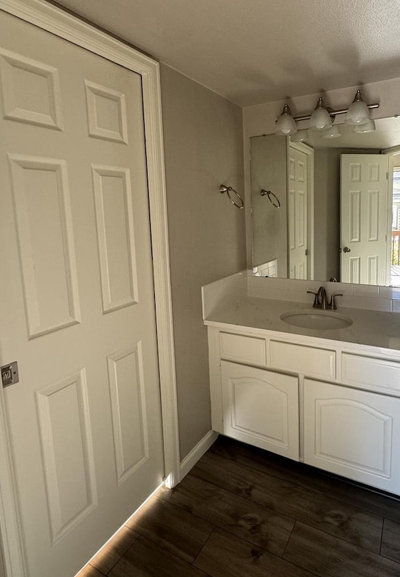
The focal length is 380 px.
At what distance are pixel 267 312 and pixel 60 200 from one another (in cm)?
136

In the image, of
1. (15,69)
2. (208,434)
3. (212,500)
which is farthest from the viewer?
(208,434)

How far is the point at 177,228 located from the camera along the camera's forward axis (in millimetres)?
1904

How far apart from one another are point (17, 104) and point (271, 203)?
1677mm

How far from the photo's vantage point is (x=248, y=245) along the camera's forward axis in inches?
103

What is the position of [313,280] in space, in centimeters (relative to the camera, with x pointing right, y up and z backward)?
(72, 5, -241)

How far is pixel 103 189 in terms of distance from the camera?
59.4 inches

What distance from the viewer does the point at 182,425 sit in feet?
6.71

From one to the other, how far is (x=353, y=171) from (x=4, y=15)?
6.05 feet

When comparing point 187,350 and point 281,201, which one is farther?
point 281,201

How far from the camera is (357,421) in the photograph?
6.00 feet

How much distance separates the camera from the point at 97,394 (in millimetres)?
1539

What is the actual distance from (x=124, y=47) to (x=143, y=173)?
1.59ft

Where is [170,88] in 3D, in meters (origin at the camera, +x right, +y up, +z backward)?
(-0.14, 0.95, -1.80)

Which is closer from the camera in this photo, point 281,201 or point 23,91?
point 23,91

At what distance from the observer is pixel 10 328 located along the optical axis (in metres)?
1.19

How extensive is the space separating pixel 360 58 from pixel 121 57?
42.5 inches

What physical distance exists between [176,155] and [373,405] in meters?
1.53

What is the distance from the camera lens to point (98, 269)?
1507mm

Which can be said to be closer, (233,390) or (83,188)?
(83,188)

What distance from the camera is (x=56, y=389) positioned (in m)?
1.36

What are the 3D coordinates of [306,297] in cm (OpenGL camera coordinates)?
(69, -6, -245)

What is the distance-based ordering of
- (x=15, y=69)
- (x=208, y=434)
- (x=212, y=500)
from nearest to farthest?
(x=15, y=69) → (x=212, y=500) → (x=208, y=434)
